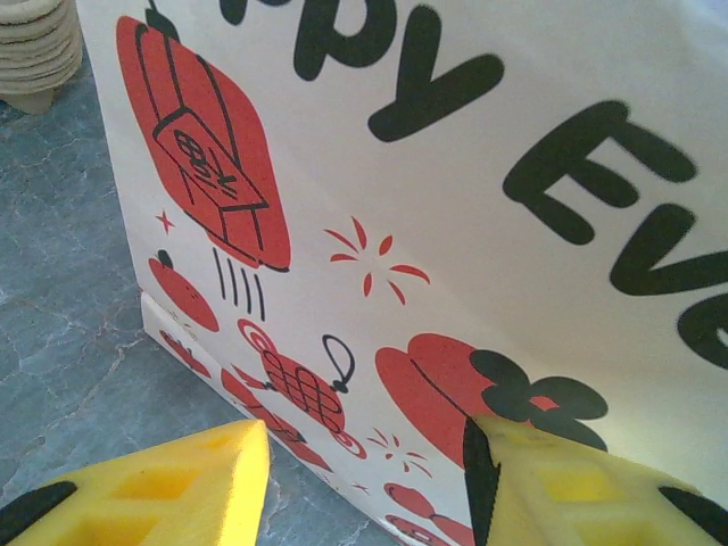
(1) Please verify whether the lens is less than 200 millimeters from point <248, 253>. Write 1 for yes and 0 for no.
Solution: 1
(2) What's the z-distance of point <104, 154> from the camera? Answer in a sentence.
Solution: Measured from the camera, point <104, 154> is 300 millimeters away.
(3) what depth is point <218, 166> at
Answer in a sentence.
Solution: Point <218, 166> is at a depth of 99 millimeters.
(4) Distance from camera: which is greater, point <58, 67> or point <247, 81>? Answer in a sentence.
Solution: Comparing how far point <58, 67> and point <247, 81> are from the camera, the farther is point <58, 67>.
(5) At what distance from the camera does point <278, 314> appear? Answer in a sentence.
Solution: Point <278, 314> sits 125 millimeters from the camera.
